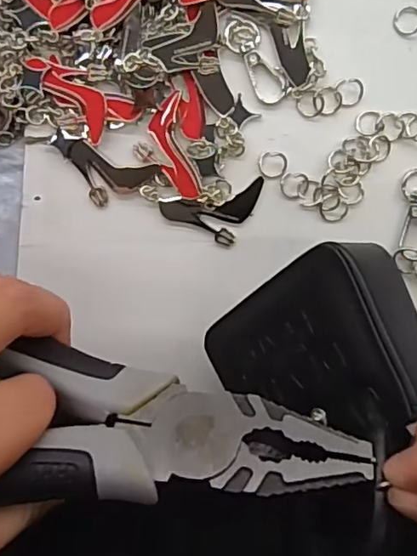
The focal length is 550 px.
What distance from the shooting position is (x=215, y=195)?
0.24 metres

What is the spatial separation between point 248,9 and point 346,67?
0.163 feet

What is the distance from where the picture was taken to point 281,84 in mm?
234

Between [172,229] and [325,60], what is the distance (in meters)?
0.10

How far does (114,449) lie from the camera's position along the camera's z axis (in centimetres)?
16.2

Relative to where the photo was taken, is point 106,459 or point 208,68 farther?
point 208,68

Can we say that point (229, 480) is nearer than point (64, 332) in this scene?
Yes

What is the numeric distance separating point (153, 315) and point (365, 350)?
0.10 metres

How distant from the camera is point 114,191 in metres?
0.25

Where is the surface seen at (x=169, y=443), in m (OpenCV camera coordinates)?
(-0.011, 0.046, 0.166)

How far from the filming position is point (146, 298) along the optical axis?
0.25 metres

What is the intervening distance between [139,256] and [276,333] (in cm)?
7.9

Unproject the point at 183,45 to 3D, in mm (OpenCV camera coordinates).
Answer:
(-11, -101, 229)

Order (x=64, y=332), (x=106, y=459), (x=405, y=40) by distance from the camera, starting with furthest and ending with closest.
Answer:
(x=405, y=40), (x=64, y=332), (x=106, y=459)

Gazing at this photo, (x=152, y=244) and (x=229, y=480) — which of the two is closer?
(x=229, y=480)

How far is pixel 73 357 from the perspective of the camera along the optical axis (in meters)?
0.18

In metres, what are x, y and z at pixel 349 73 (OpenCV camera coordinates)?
(0.062, -0.090, 0.233)

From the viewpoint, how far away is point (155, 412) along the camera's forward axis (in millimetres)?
173

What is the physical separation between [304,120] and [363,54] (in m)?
0.04

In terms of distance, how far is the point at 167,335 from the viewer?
24.6 centimetres

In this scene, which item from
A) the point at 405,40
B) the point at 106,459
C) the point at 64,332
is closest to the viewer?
the point at 106,459

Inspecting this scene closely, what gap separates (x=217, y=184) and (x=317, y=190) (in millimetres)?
44

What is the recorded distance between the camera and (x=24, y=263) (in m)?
0.26
